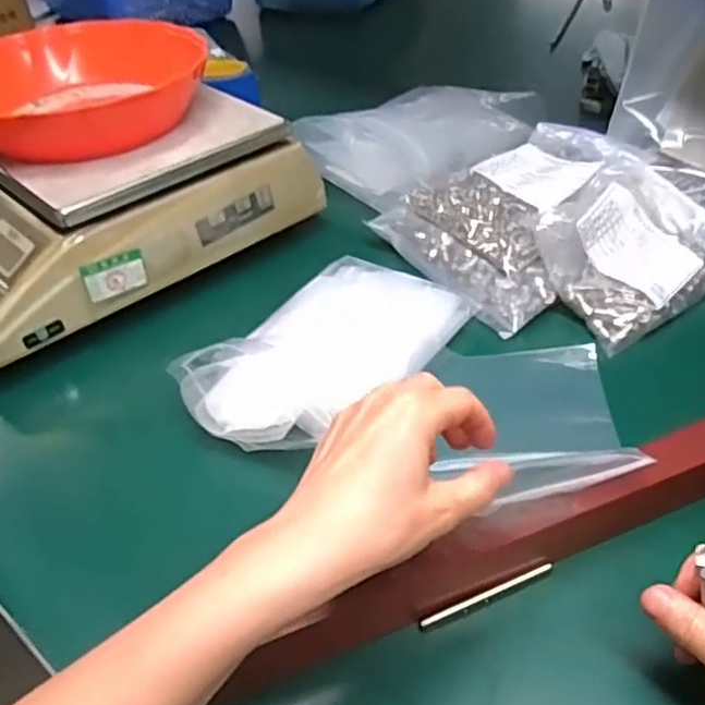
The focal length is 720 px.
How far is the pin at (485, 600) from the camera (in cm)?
38.5
